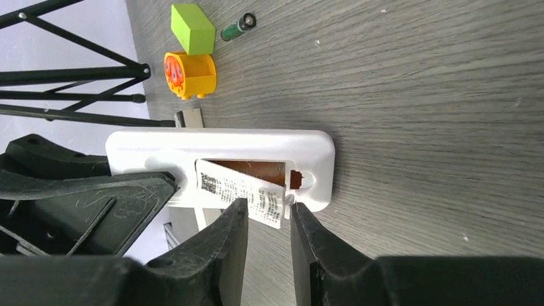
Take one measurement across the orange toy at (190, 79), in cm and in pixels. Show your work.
Actual size: about 3.9 cm
Edge pixels: (190, 55), (190, 98)
Size in the image = 98 - 55 = 43 px
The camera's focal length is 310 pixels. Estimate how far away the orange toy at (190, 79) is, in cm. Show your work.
Distance = focal length * actual size / size in the image = 310 * 3.9 / 43 = 28.1 cm
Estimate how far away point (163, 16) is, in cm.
39.4
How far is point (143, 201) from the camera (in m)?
0.18
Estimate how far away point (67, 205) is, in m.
0.18
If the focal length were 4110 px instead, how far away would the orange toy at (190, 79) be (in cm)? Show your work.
Distance = focal length * actual size / size in the image = 4110 * 3.9 / 43 = 372.8 cm
